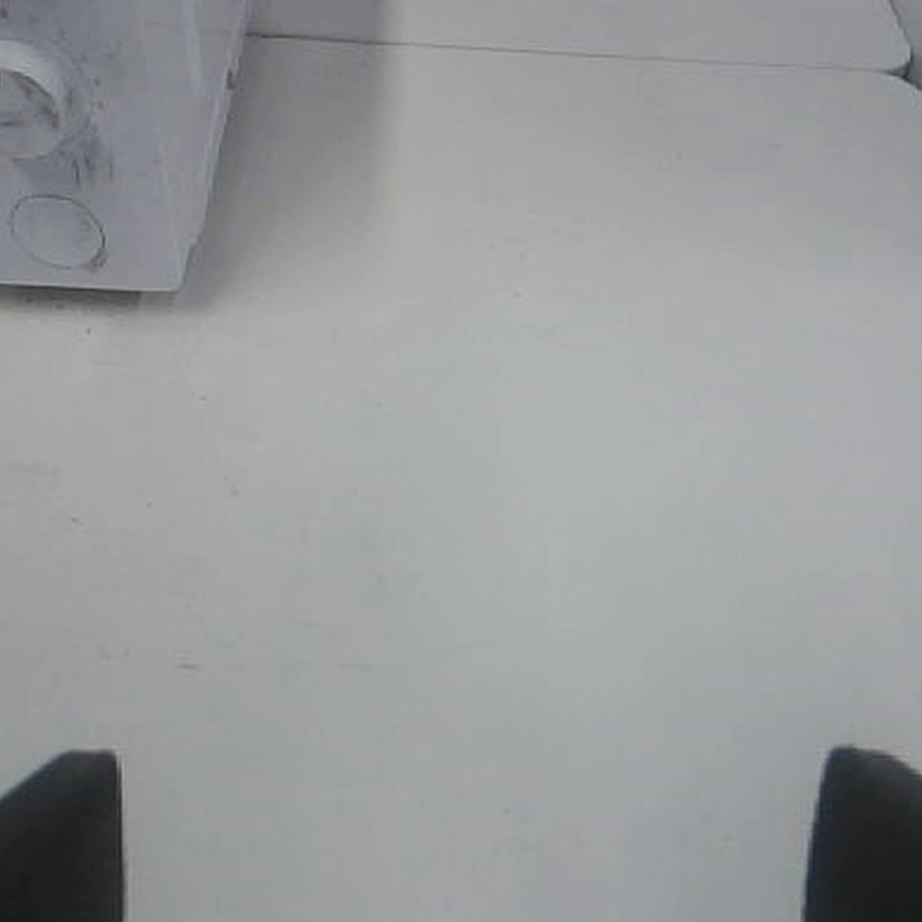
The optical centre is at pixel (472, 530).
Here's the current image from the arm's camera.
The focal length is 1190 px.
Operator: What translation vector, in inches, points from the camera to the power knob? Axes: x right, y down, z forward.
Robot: [-6.2, -6.0, 16.4]
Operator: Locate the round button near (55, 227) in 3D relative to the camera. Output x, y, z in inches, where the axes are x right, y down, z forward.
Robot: [-6.6, -4.7, 19.0]
